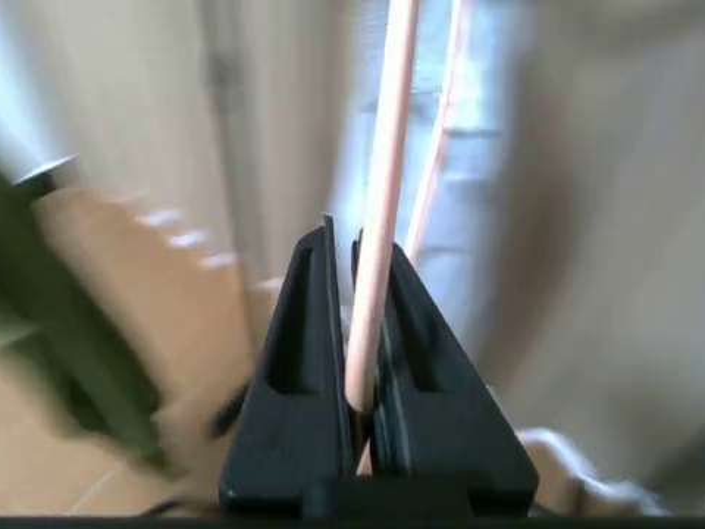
How far is pixel [175, 246] from where the picture was taken?
approximately 1.66 meters

Order pixel [303, 124] and pixel [12, 63] by distance to the camera: which is closest?
pixel [303, 124]

From this vantage point, how far off is pixel [215, 337]?
approximately 1.41 meters

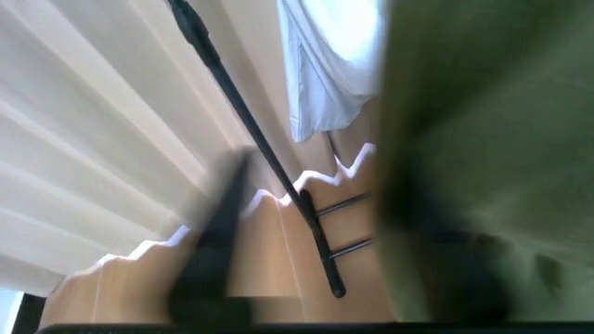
How far is pixel [181, 132] from where the picture was taken?
approximately 0.90 meters

Order pixel [24, 314] and pixel [95, 80] by distance to the camera: which is closest?
pixel [95, 80]

From this vantage point, how far off is pixel [28, 122]?
approximately 0.77 meters

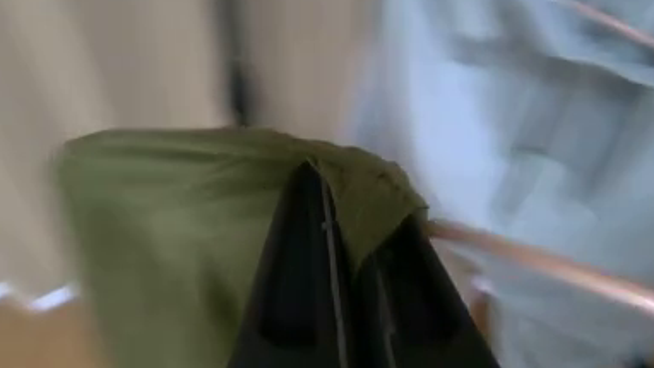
How far is pixel [298, 100] from where the picture was taken?
approximately 0.94 meters

Order pixel [302, 86] and pixel [348, 170] by distance to the camera: which is closest?
pixel [348, 170]

From this vantage point, how far off is pixel [368, 240]?
approximately 0.11 meters

